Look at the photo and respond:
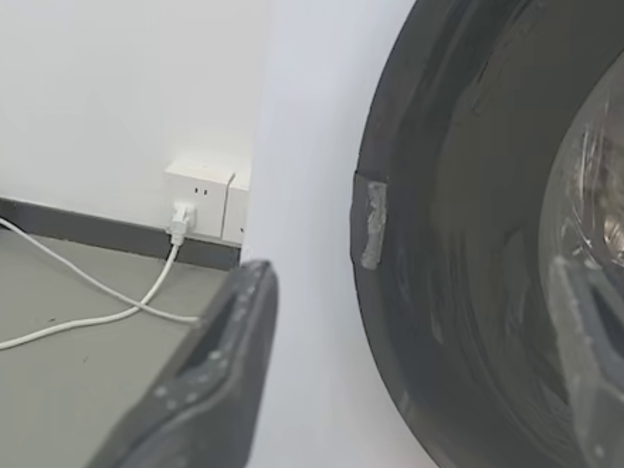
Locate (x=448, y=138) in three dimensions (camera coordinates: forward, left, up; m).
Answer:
(0.326, -0.065, 0.046)

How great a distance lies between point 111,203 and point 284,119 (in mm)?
873

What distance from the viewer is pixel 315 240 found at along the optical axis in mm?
389

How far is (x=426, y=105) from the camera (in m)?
0.319

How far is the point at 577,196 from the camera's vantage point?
0.370 m

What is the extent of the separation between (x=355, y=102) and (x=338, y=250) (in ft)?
0.276

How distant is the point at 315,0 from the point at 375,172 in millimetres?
85

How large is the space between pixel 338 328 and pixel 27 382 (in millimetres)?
630

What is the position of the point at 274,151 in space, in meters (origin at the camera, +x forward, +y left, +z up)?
(0.369, 0.019, 0.044)

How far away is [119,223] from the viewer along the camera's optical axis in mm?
1189

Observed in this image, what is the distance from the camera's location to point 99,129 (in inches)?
43.75

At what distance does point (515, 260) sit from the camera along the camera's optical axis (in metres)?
0.361

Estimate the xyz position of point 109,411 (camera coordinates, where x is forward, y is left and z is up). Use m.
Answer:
(0.881, 0.238, -0.212)

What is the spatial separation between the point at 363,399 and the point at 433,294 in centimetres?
10.7

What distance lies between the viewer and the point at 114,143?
3.679ft

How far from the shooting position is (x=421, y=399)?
38.8 centimetres

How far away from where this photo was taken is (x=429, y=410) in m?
0.390

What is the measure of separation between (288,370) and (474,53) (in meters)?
0.227
